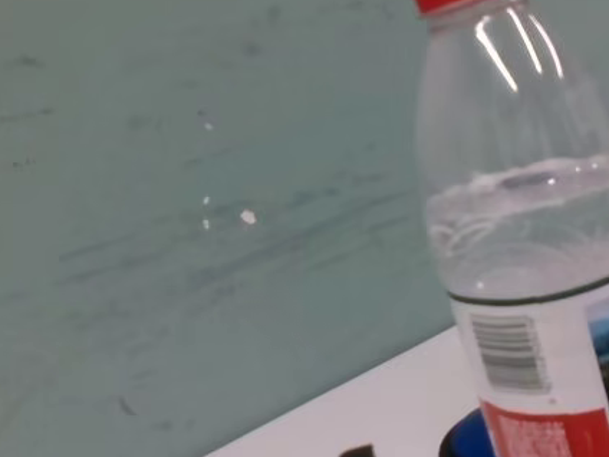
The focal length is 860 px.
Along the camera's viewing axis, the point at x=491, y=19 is 0.238 m out.
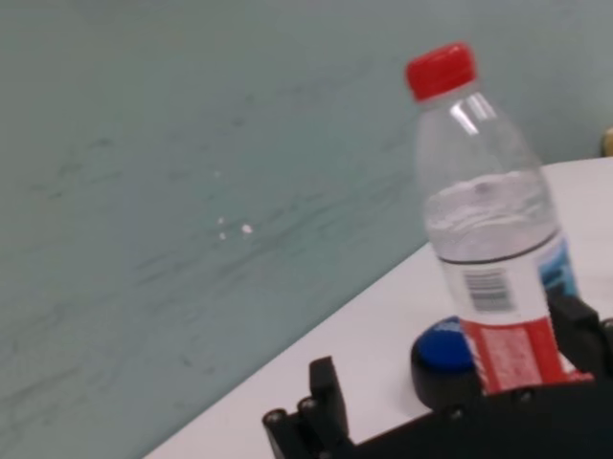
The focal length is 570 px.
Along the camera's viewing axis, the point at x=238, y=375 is 0.533 m out.
